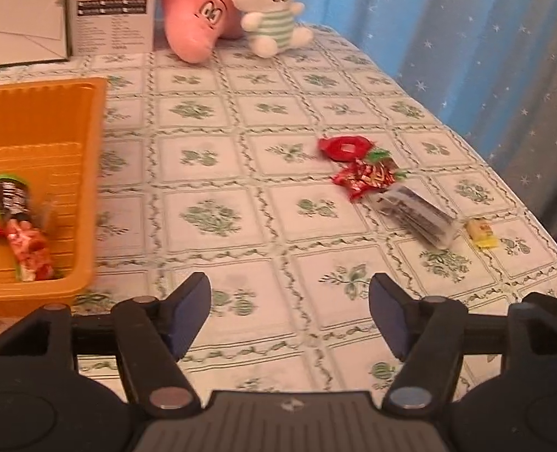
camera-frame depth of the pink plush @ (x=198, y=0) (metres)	0.550
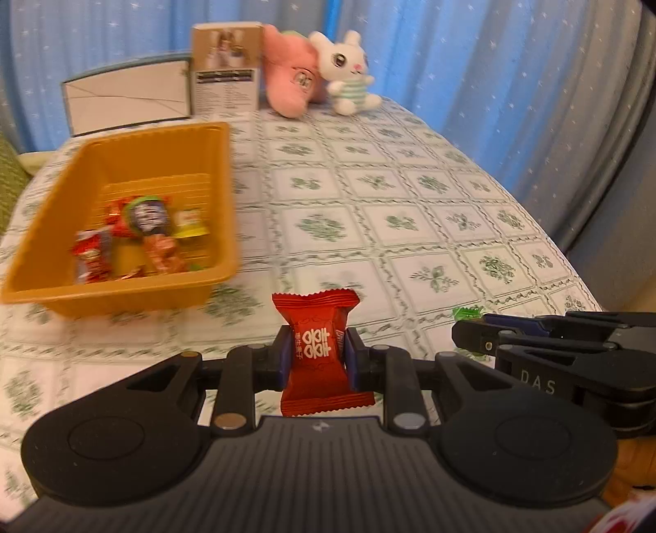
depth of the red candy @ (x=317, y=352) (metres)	0.131
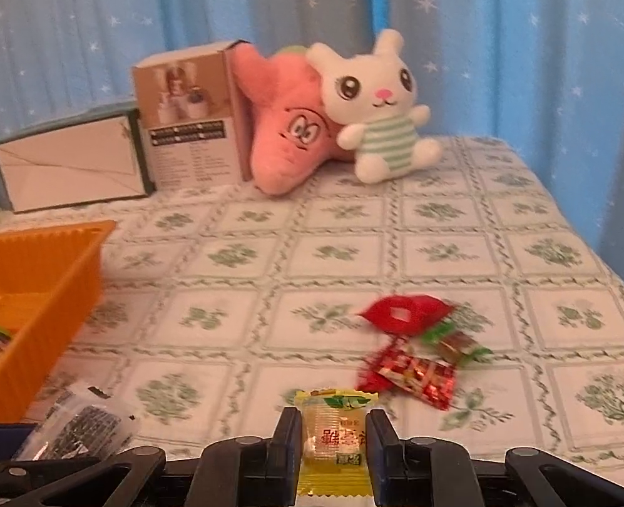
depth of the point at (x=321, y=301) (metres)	0.376
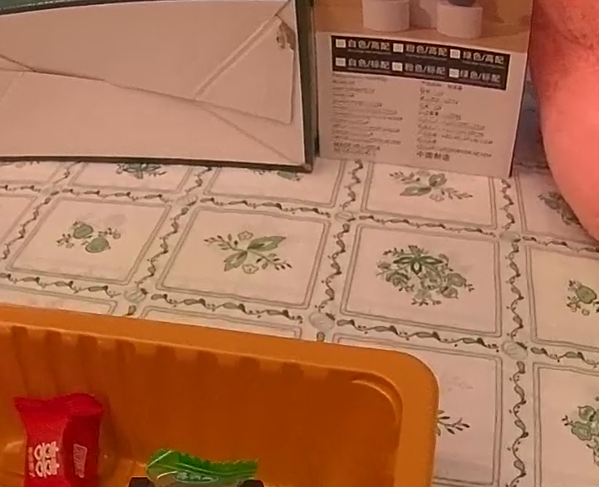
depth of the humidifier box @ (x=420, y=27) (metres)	0.357
